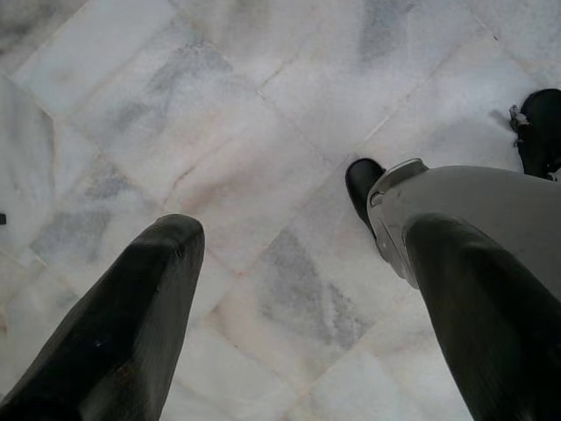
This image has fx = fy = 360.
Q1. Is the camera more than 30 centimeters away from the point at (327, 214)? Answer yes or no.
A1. yes

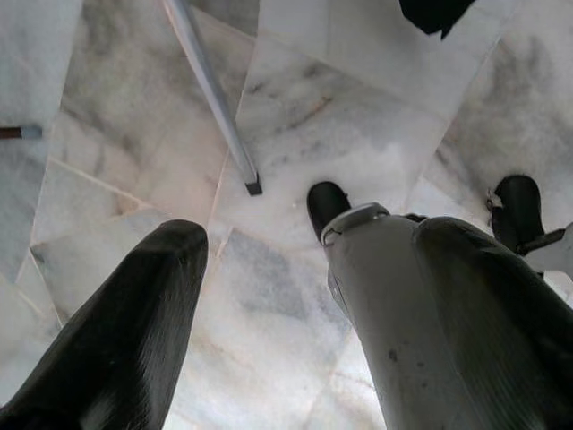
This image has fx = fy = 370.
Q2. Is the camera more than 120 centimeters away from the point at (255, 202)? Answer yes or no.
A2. no

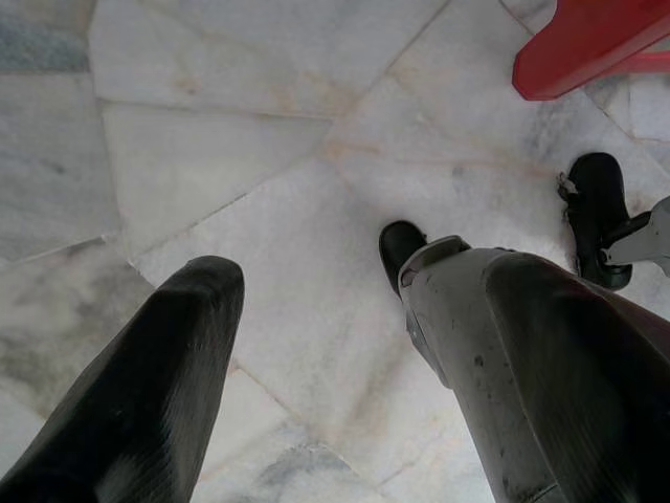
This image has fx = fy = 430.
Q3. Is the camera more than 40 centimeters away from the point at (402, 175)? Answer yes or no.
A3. yes

